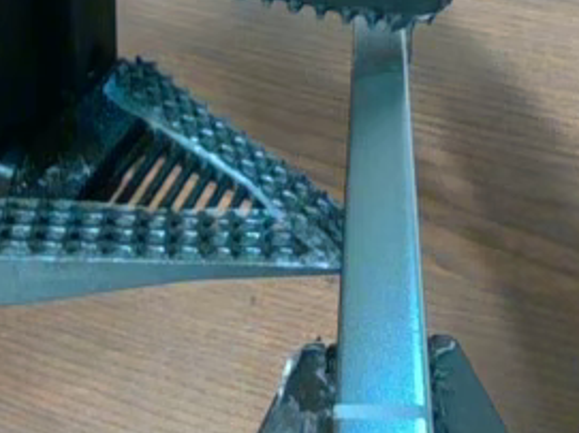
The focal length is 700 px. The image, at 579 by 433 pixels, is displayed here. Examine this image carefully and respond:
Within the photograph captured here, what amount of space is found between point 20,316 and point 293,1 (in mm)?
290

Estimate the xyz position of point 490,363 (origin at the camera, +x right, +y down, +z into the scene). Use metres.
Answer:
(0.090, 0.066, 0.309)

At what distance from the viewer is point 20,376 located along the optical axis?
0.331 metres

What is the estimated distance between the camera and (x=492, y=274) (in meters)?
0.329

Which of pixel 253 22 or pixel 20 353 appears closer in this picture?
pixel 20 353

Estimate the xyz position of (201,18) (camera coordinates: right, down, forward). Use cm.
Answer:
(-5.3, -12.3, 42.7)

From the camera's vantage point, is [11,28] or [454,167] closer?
[11,28]

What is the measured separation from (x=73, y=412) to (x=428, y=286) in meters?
0.168

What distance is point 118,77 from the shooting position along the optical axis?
175 millimetres

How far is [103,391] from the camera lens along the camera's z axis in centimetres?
32.3

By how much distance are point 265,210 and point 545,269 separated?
0.710ft

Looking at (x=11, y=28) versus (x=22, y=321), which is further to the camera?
(x=22, y=321)

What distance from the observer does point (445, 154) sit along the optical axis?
1.190 feet

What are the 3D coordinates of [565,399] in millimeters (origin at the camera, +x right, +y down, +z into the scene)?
(120, 80, 298)

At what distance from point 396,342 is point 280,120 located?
0.310m

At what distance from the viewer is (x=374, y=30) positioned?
0.127 meters

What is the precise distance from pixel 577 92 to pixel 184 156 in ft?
0.930

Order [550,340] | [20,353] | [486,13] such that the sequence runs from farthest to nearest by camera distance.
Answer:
[486,13]
[20,353]
[550,340]

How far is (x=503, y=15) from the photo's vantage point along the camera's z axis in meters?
0.406

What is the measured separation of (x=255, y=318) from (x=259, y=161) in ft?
0.584

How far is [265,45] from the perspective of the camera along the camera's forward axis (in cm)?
41.1

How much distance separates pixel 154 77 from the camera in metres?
0.179

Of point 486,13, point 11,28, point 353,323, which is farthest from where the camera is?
point 486,13
